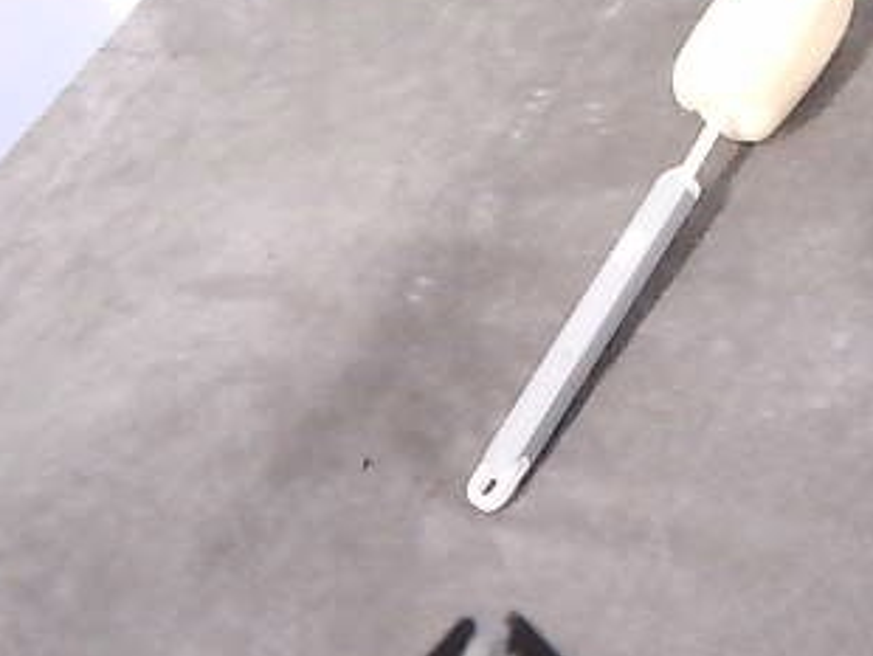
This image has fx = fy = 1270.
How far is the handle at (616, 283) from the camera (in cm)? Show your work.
Physical size ≈ 16.4 cm
Opposite edges: (479, 505), (691, 163)
Size in the image = √((691 - 479)² + (505 - 163)²) = 402 px
Depth = focal length × physical size / size in the image = 1270 × 16.4 / 402 = 51.8 cm
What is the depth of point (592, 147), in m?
0.58
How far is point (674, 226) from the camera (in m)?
0.51
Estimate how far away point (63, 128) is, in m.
0.86
